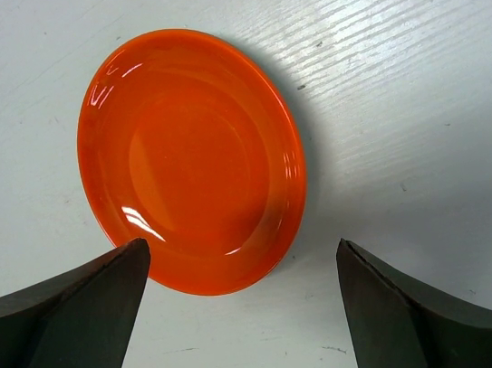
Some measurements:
From where this photo was taken, how far away is the orange plate @ [195, 163]?
[a] 0.215m
[b] 0.832m
[c] 0.422m
[d] 1.638m
a
Looking at the image, is the orange plate @ [195, 163] situated on the gripper's left or right?
[a] right
[b] left
b
